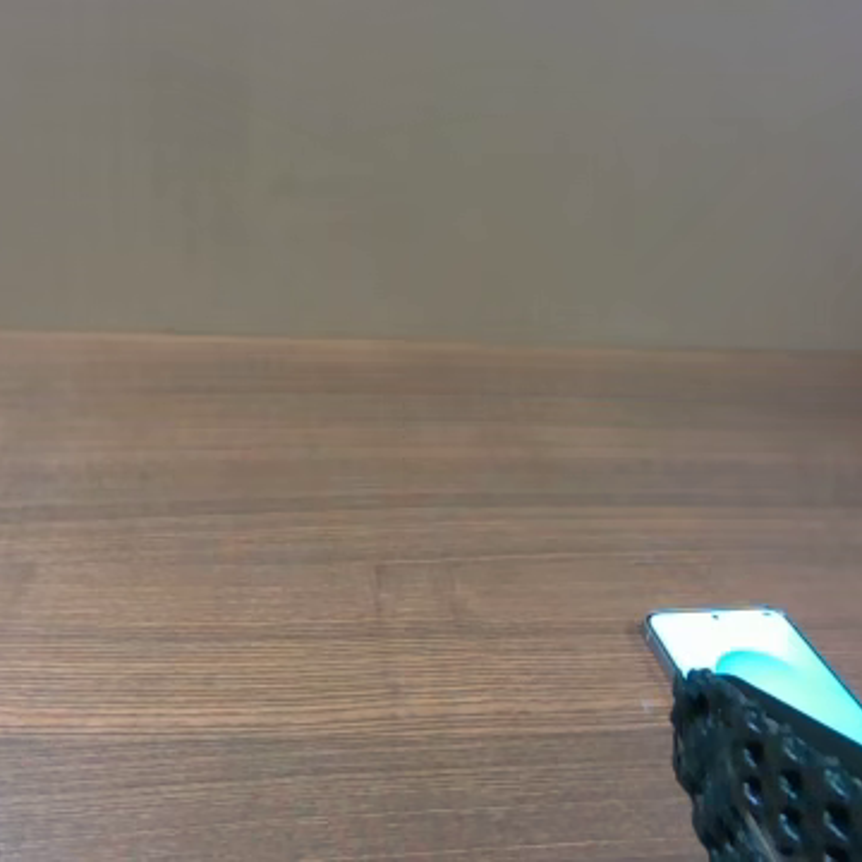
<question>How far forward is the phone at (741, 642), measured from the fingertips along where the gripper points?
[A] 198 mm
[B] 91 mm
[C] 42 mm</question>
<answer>[A] 198 mm</answer>
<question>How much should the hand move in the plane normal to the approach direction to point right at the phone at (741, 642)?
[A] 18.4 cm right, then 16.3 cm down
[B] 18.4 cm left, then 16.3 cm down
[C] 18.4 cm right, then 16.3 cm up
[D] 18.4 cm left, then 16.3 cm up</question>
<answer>[A] 18.4 cm right, then 16.3 cm down</answer>
